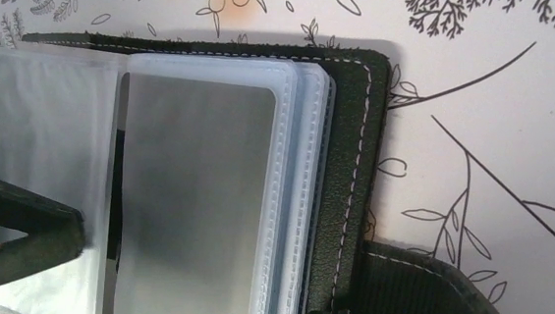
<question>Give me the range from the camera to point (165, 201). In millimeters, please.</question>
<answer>About 112mm</answer>
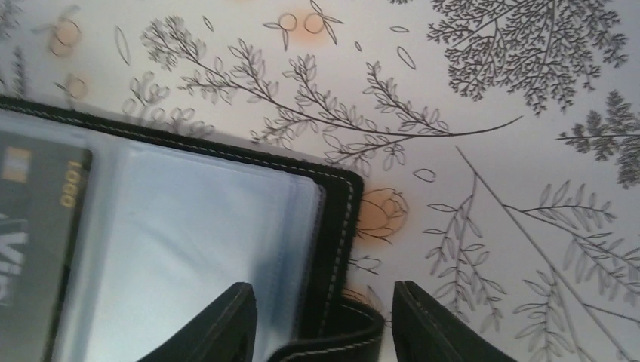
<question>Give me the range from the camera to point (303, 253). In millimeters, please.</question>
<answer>About 101mm</answer>
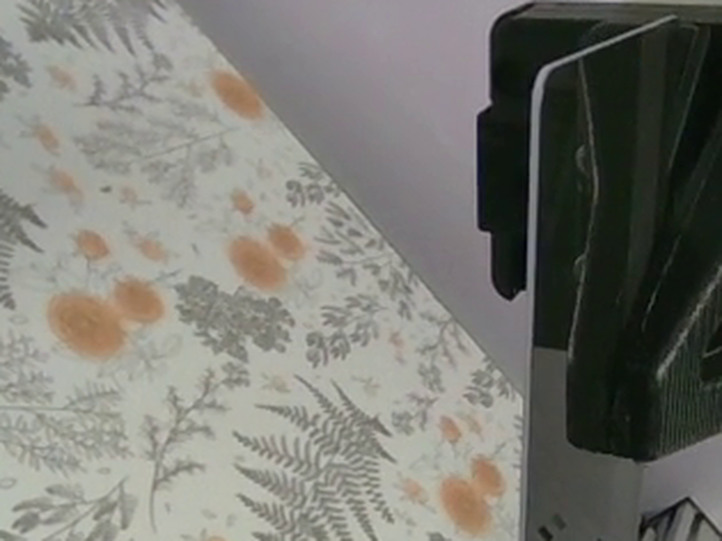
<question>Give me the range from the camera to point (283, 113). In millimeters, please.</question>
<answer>About 839mm</answer>
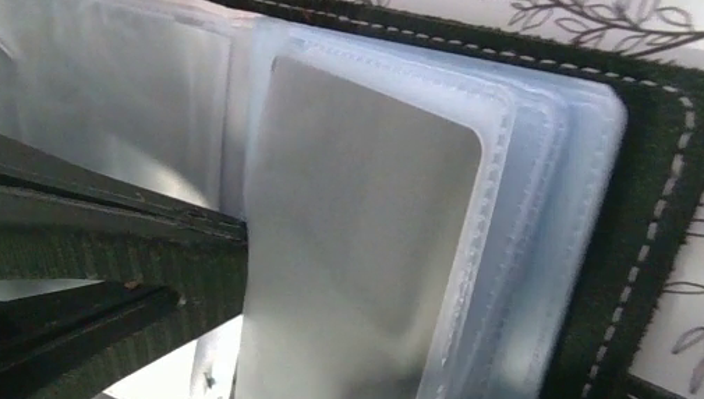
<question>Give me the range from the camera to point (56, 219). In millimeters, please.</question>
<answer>About 97mm</answer>
